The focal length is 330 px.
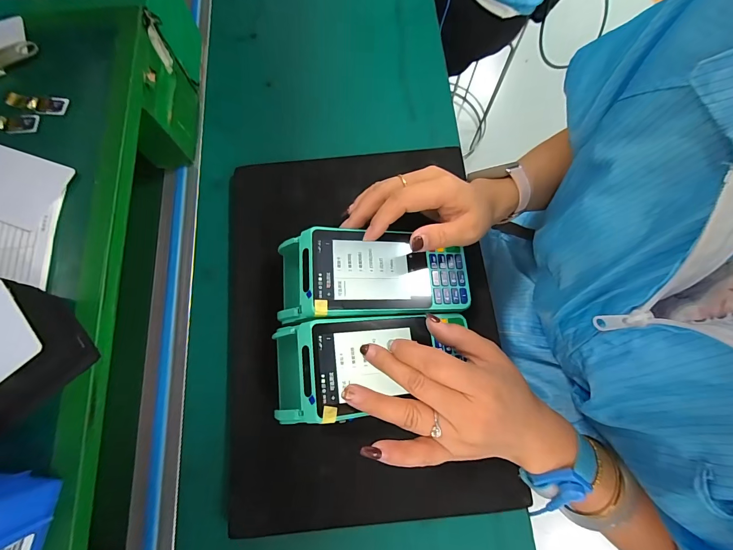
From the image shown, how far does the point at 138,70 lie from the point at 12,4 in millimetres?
142

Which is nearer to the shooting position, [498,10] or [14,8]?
[14,8]

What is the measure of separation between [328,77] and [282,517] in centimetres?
49.7

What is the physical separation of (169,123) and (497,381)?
0.378 metres

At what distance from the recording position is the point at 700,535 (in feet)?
0.664

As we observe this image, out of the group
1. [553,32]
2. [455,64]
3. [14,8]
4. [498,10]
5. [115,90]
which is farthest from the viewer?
[553,32]

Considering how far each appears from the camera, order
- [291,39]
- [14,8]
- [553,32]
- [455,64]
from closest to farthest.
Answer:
[14,8] < [291,39] < [455,64] < [553,32]

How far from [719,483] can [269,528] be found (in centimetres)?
30.1

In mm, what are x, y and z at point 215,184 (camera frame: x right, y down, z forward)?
(-169, -102, 371)

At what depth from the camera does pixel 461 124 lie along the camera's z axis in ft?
4.394

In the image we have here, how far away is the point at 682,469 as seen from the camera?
206 mm

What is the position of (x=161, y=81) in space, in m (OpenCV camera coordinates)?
(-0.197, -0.186, 0.319)

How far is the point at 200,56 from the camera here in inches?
16.19

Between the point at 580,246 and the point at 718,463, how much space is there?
16.0 centimetres

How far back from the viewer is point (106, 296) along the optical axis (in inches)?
9.21

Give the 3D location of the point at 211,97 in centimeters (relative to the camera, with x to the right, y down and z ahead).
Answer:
(-18.4, -21.0, 39.3)

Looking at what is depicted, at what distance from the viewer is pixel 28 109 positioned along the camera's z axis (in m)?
0.267

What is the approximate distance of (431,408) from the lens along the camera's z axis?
8.86 inches

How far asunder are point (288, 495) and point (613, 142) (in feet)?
1.262

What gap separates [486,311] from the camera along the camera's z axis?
1.040 feet

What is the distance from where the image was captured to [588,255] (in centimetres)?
26.9

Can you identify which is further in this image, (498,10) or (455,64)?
(455,64)

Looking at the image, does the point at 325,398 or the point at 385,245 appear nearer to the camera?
the point at 325,398
